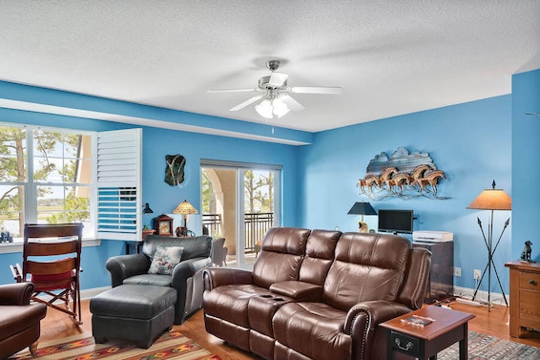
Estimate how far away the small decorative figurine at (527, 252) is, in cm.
339.8
